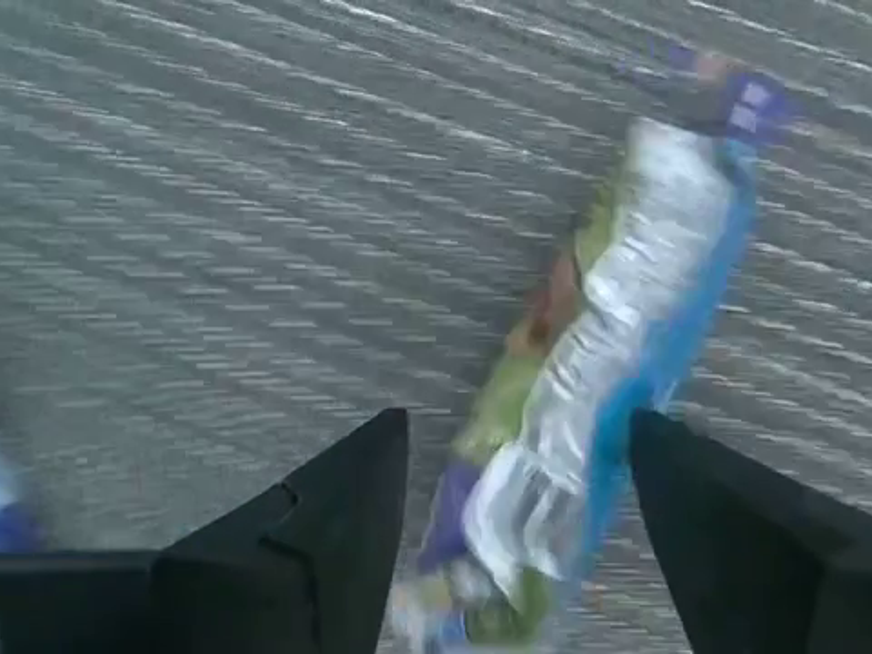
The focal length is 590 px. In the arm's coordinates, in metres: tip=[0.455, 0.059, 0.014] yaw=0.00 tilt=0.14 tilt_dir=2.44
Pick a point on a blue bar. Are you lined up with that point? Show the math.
Blue bar: pixel (613, 380)
Going straight down, the gripper lands at: (523, 430)
Offset right in the picture ≈ 0.015 m
Offset up in the picture ≈ 0.010 m
Picture right, in the arm's axes = (cos(yaw), sin(yaw)) = (cos(0.00), sin(0.00)) = (1.000, 0.000)
Picture up, in the arm's axes = (-sin(yaw), cos(yaw)) = (0.000, 1.000)
Move = offset right · picture right + offset up · picture up = 0.015 · (1.000, 0.000) + 0.010 · (0.000, 1.000) = (0.015, 0.010) m
Goal = tip + move = (0.455, 0.059) + (0.015, 0.010) = (0.470, 0.069) m
Distance to move = √(0.015² + 0.010²) = 0.018 m
Lined up (within 0.02 m)? 0.018 < 0.02, so yes
